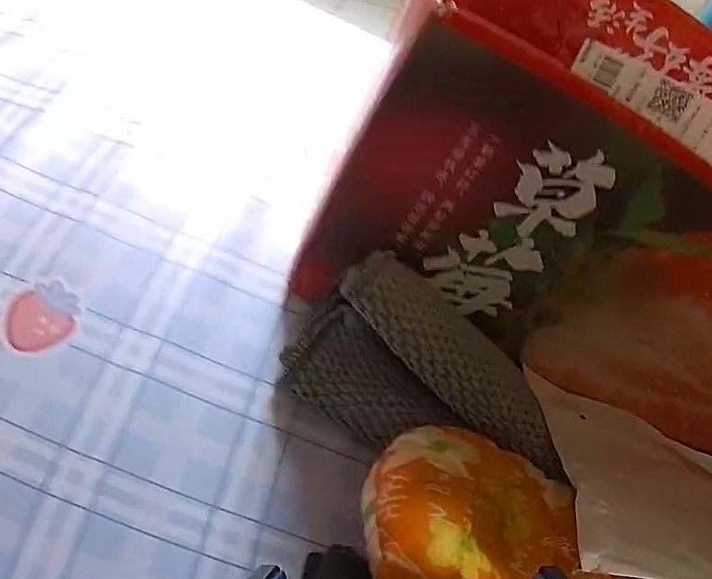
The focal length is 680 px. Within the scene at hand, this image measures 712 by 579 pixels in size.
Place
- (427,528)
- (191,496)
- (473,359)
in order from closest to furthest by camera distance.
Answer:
(427,528) → (191,496) → (473,359)

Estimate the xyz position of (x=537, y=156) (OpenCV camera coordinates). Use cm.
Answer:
(5.3, -4.1, 19.8)

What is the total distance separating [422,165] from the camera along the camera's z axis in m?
0.210

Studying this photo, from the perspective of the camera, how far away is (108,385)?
21.1cm

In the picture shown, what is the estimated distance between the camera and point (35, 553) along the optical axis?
16.8 cm

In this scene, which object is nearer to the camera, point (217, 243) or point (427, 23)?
point (427, 23)

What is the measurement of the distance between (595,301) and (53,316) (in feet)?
0.619

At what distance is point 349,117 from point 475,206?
0.166 m

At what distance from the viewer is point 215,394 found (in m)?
0.225

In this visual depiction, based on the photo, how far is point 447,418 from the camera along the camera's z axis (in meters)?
0.226

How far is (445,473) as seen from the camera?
0.178m

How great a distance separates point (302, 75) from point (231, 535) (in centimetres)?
26.6

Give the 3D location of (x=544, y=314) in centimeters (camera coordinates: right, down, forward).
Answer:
(6.8, 0.8, 24.1)

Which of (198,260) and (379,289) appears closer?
(379,289)

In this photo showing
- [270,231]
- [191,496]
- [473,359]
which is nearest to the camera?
[191,496]

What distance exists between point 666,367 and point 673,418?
0.114 feet

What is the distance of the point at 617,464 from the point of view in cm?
22.6

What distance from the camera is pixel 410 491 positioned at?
169 mm

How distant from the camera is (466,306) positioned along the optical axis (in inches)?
9.77

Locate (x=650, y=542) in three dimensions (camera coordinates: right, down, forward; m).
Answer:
(0.094, 0.078, 0.192)

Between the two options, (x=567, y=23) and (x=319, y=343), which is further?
(x=567, y=23)

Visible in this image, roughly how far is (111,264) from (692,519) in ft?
0.769

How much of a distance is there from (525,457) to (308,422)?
0.076 m
